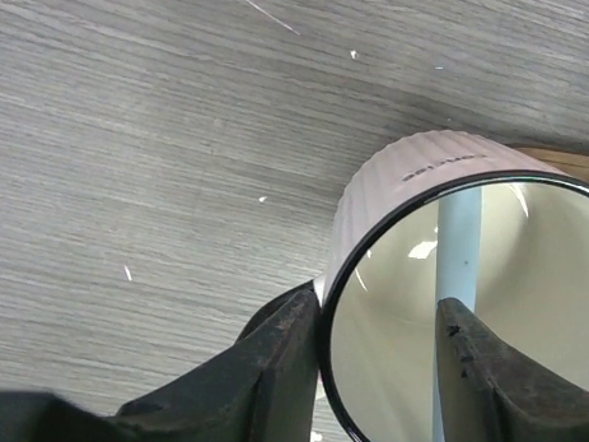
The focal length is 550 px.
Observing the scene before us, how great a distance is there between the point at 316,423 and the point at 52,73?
0.652ft

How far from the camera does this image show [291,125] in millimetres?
238

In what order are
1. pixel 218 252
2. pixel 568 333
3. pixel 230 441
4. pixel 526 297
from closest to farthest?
pixel 230 441
pixel 568 333
pixel 526 297
pixel 218 252

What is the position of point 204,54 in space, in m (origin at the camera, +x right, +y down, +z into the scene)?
(-0.035, -0.067, 0.231)

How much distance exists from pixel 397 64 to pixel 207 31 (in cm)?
7.7

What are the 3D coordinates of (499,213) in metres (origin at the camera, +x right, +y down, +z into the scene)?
(0.075, -0.003, 0.192)

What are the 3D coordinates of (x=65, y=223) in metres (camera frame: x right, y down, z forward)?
(-0.097, 0.002, 0.255)

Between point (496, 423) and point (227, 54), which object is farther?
point (227, 54)

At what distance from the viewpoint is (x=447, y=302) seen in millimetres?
130

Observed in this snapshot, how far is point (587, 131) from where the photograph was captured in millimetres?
231

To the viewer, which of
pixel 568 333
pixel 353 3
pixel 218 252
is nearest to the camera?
pixel 568 333

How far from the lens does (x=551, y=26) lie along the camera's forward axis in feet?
0.721

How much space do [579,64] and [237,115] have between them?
0.148 meters

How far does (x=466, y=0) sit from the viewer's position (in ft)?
0.719

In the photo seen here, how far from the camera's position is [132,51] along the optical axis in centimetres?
23.3

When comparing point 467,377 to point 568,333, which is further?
point 568,333

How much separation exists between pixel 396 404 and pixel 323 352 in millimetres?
36

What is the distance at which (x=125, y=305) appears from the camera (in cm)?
26.5

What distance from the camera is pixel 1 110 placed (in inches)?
9.54

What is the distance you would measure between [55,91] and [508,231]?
0.187 m

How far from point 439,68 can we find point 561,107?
58mm

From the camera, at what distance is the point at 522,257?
0.189 m
